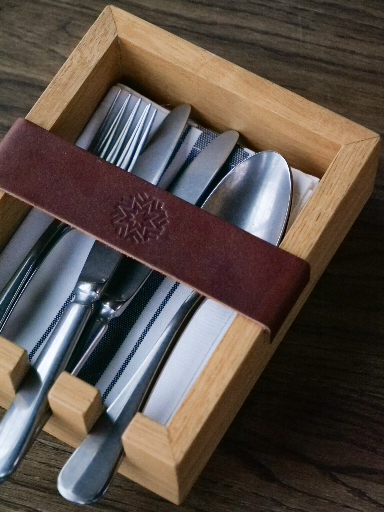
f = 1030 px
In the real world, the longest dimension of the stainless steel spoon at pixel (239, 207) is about 19.8 cm.
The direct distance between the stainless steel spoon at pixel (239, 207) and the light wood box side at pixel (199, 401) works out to 11.5 cm.
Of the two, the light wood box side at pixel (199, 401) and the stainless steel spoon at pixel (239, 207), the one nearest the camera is the light wood box side.
